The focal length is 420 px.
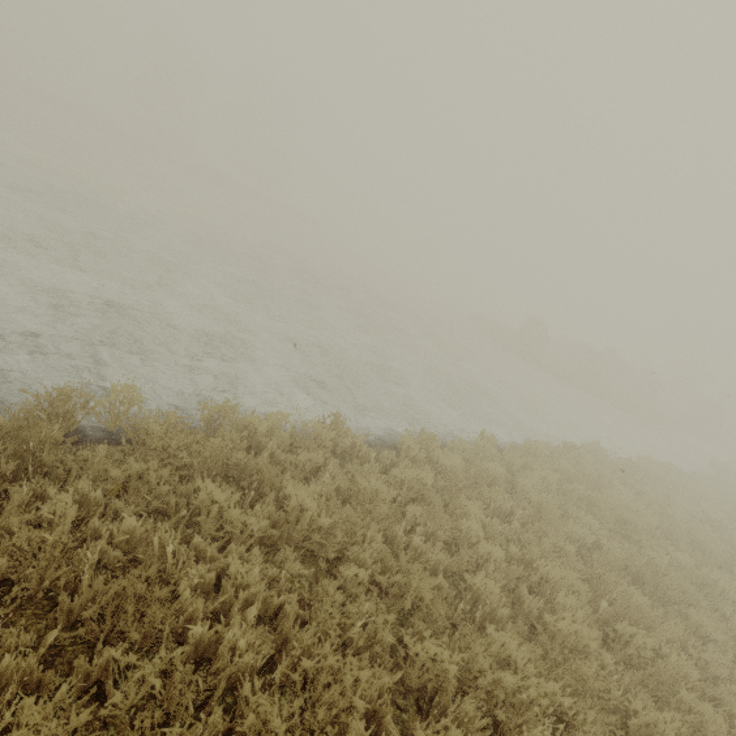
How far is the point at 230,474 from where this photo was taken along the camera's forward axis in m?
5.25

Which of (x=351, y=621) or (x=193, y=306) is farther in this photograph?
(x=193, y=306)

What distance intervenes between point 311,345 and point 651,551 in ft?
29.7

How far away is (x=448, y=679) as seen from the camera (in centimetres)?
386

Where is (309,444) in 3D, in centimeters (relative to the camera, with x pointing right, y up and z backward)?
(-86, -112, -612)

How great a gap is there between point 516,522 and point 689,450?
2524cm

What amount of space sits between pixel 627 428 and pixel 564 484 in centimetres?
1757

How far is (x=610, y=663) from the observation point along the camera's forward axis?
5.07 metres

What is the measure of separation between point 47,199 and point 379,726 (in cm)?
1631

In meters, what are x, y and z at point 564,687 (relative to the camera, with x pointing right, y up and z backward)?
(1.92, -3.12, -4.15)

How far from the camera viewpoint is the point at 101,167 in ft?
78.7

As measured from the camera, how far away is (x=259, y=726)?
8.88ft

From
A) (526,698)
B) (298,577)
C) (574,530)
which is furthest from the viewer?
(574,530)

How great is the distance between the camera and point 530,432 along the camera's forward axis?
45.2 ft

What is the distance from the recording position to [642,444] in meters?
21.3

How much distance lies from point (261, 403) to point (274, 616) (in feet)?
13.7

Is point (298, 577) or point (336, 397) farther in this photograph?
point (336, 397)

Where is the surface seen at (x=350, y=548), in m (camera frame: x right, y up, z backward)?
(-0.19, -1.90, -4.42)

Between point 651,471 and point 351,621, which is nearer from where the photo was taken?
point 351,621

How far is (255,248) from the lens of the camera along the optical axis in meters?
21.5

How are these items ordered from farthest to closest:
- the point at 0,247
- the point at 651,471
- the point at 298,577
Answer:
the point at 651,471
the point at 0,247
the point at 298,577

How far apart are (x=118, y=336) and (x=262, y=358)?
9.64 feet
